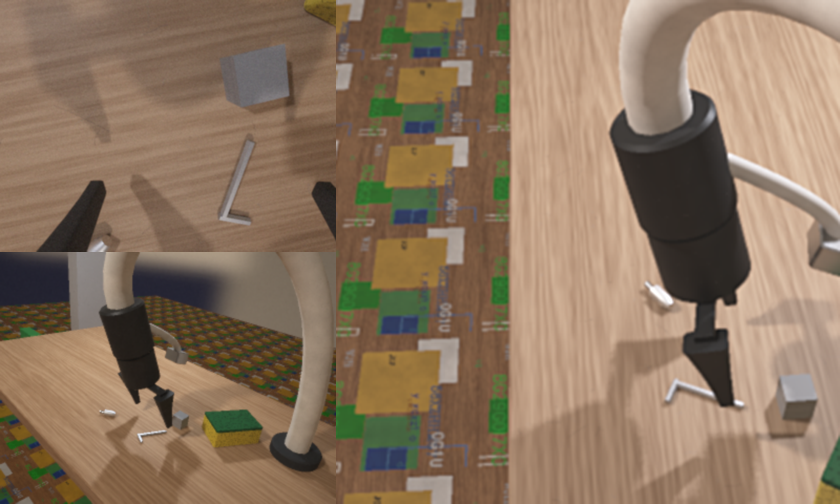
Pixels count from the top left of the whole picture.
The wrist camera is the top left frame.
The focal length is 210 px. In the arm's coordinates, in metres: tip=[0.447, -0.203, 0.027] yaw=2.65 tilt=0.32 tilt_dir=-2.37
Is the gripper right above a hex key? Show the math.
Hex key: pixel (234, 187)
Where the gripper would land: (199, 162)
Error right in the picture ≈ 0.023 m
Error up in the picture ≈ -0.016 m
Picture right, in the arm's axes = (cos(yaw), sin(yaw)) = (cos(2.65), sin(2.65)) = (-0.882, 0.472)
Picture up, in the arm's axes = (-sin(yaw), cos(yaw)) = (-0.472, -0.882)
Move = error right × picture right + error up × picture up = 0.023 × (-0.882, 0.472) + (-0.016) × (-0.472, -0.882) = (-0.013, 0.025) m
New position = tip + move = (0.447, -0.203) + (-0.013, 0.025) = (0.434, -0.178) m
Length of the move = √((-0.013)² + 0.025²) = 0.028 m
Lined up (within 0.02 m)? 0.028 ≥ 0.02, so no
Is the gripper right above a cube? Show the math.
Cube: pixel (255, 76)
Where the gripper would land: (199, 162)
Error right in the picture ≈ 0.022 m
Error up in the picture ≈ 0.055 m
Picture right, in the arm's axes = (cos(yaw), sin(yaw)) = (cos(2.65), sin(2.65)) = (-0.882, 0.472)
Picture up, in the arm's axes = (-sin(yaw), cos(yaw)) = (-0.472, -0.882)
Move = error right × picture right + error up × picture up = 0.022 × (-0.882, 0.472) + 0.055 × (-0.472, -0.882) = (-0.045, -0.038) m
New position = tip + move = (0.447, -0.203) + (-0.045, -0.038) = (0.402, -0.241) m
Length of the move = √((-0.045)² + (-0.038)²) = 0.059 m
Lined up (within 0.02 m)? 0.059 ≥ 0.02, so no
